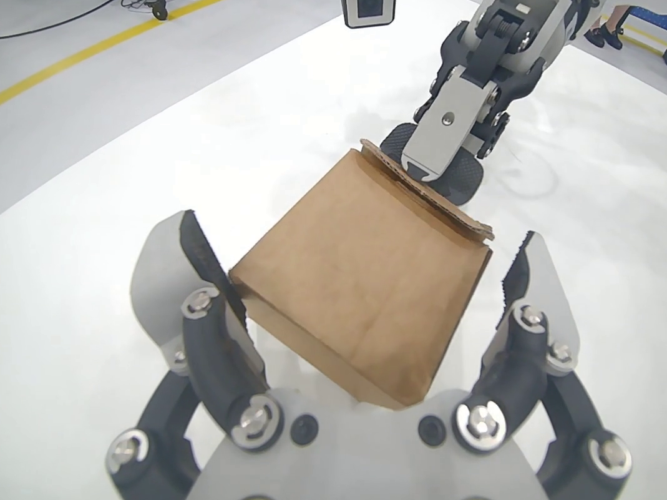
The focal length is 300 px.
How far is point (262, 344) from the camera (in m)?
0.17
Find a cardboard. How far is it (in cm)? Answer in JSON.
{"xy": [366, 277], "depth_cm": 11.6}
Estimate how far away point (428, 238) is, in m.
0.13
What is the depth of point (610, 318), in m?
0.22
